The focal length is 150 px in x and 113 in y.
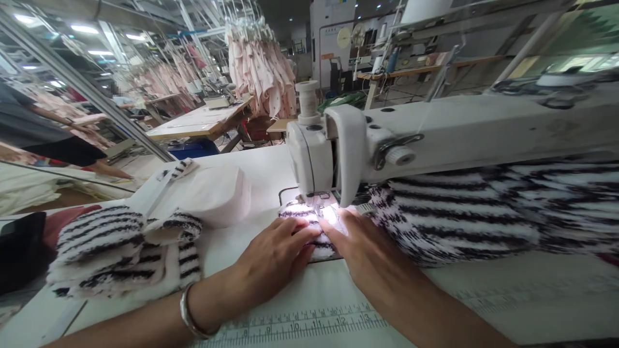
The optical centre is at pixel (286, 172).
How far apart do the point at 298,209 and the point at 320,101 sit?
325.1 centimetres

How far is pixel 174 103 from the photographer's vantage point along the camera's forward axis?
13.347 feet

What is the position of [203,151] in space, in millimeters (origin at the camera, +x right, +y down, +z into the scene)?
(-675, -226, 1232)

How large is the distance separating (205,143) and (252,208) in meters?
1.155

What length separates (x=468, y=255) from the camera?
0.123 m

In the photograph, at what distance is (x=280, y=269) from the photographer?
16.5 centimetres

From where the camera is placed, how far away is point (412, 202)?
15.4 centimetres

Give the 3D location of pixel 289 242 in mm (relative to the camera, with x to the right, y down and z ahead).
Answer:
(3, 112, 183)

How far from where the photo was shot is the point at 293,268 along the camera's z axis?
180 mm

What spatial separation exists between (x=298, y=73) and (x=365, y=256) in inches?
263.69

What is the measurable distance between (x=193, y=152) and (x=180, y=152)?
109mm

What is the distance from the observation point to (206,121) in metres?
1.051

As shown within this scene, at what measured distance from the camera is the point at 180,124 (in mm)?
1110

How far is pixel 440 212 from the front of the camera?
142 millimetres

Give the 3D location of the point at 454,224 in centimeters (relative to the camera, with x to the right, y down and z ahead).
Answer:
(14.7, 6.1, 13.2)

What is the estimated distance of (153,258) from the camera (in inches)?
8.42
